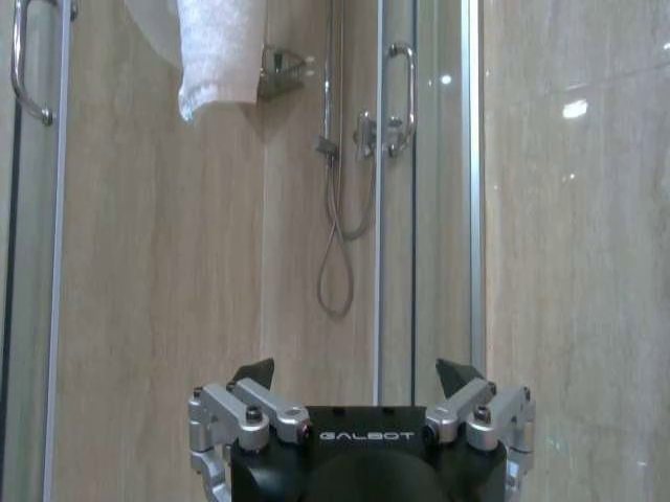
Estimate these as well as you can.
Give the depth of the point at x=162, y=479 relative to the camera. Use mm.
~1024 millimeters.
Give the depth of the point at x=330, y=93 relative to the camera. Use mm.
~1162 millimeters.
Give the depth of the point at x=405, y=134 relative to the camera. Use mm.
~574 millimeters.
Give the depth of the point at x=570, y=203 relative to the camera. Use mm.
~735 millimeters.
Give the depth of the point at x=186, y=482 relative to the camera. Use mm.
~1063 millimeters.
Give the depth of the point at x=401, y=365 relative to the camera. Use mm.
~555 millimeters.
